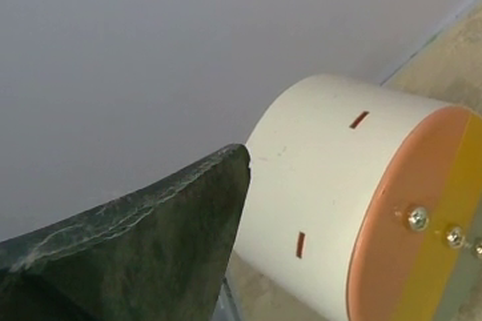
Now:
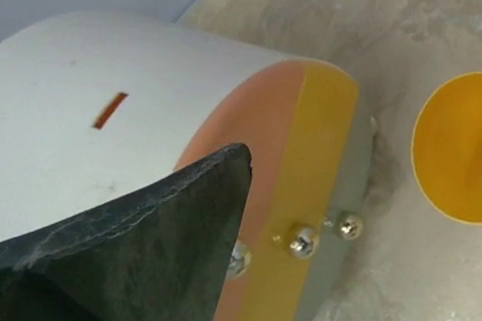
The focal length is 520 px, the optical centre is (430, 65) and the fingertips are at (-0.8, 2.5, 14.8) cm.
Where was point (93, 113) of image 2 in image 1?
[349, 121]
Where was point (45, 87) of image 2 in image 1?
[320, 107]
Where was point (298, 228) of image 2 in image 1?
[453, 226]
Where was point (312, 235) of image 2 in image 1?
[461, 232]
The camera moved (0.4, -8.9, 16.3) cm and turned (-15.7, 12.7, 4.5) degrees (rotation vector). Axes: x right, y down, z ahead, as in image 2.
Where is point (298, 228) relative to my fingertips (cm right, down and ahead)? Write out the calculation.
Match in image 1: (453, 226)
Lens distortion: small
Without the rotation = (453, 226) rotated by (15.7, -12.7, -4.5) degrees = (344, 82)
Parallax in y = 82 - 228 = -146 px
Pixels from centre = 82 - 65 = 17 px
Depth = (focal length · move down - pixels from centre · move ahead) / parallax = (520 · (-8.9) - 17 · 16.3) / (-146) = (-4628 - 277.1) / (-146) = -4905.1 / (-146) = 33.6 cm
Right of the camera = (x - centre x) · depth / focal length = (298 - 430) · 33.6 / 520 = -8.5 cm
Down from the camera = (y - centre y) · depth / focal length = (228 - 65) · 33.6 / 520 = 10.5 cm
From the fingertips = (right, down, depth) - fingertips = (-8.5, 10.5, 33.6) - (-0.8, 2.5, 14.8) = (-7.7, 8.0, 18.8) cm
If I closed now, would that point be between the fingertips? no
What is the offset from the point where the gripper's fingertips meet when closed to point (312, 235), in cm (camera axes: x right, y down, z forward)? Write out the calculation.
Match in image 1: (461, 232)
Lens distortion: small
Without the rotation = (461, 232) rotated by (15.7, -12.7, -4.5) degrees = (353, 86)
Parallax in y = 86 - 235 = -149 px
Pixels from centre = 86 - 65 = 21 px
Depth = (focal length · move down - pixels from centre · move ahead) / parallax = (520 · (-8.9) - 21 · 16.3) / (-149) = (-4628 - 342.3) / (-149) = -4970.3 / (-149) = 33.4 cm
Right of the camera = (x - centre x) · depth / focal length = (312 - 430) · 33.4 / 520 = -7.6 cm
Down from the camera = (y - centre y) · depth / focal length = (235 - 65) · 33.4 / 520 = 10.9 cm
From the fingertips = (right, down, depth) - fingertips = (-7.6, 10.9, 33.4) - (-0.8, 2.5, 14.8) = (-6.8, 8.4, 18.6) cm
If I closed now, would that point be between the fingertips? no
